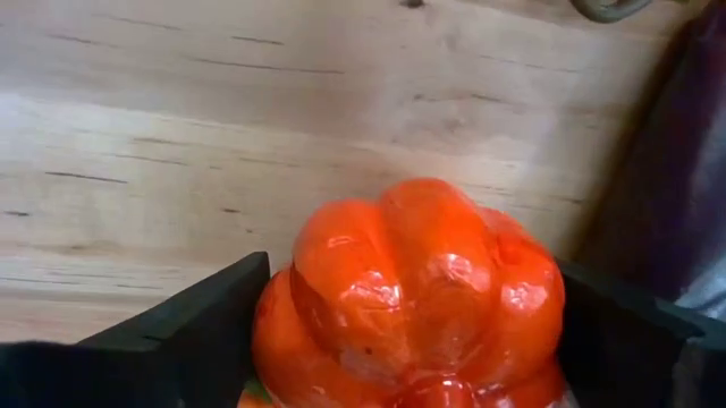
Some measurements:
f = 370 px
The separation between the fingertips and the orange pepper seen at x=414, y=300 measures 4 cm.
